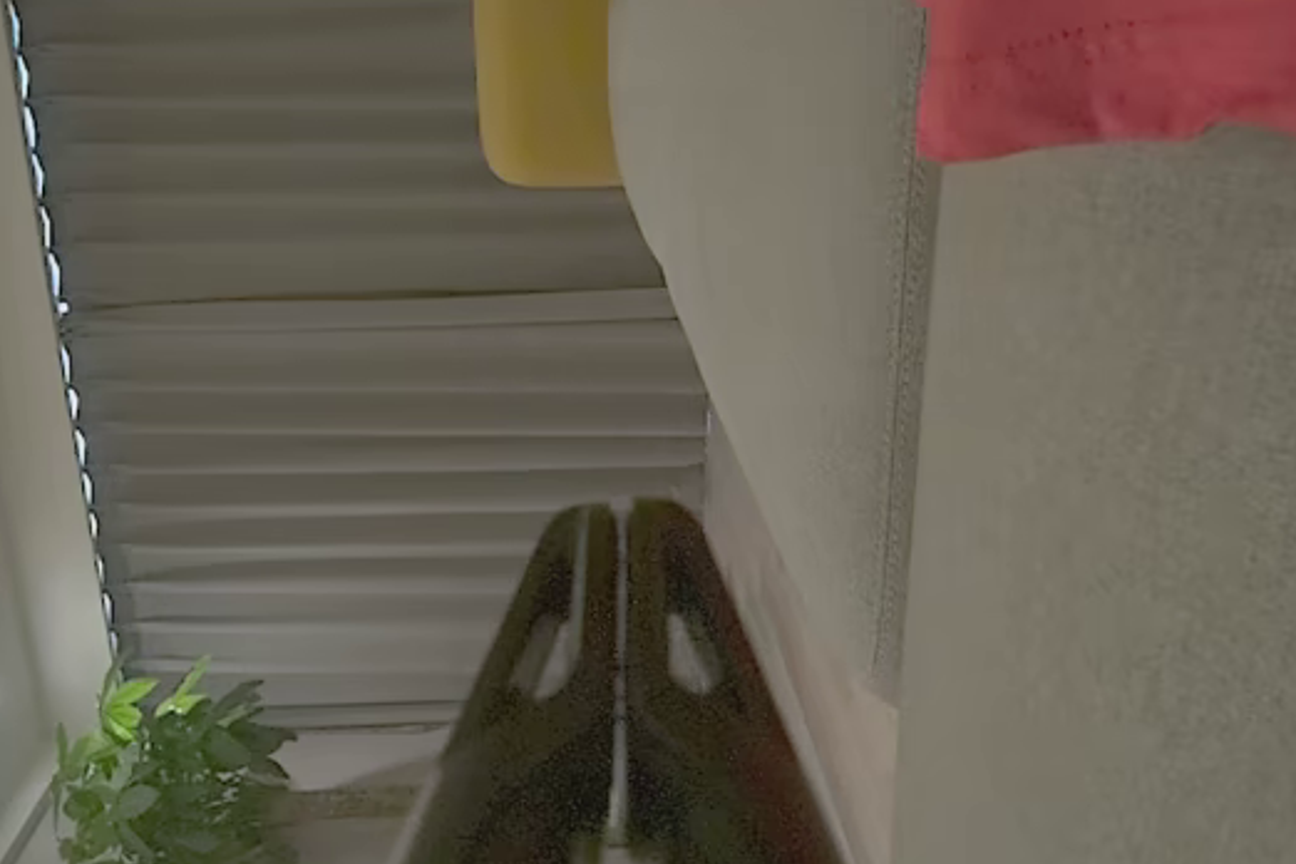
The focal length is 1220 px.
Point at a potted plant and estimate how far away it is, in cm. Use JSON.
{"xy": [172, 775], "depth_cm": 341.2}
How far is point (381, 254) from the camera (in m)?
3.798
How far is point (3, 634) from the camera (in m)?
4.135
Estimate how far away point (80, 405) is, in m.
3.950
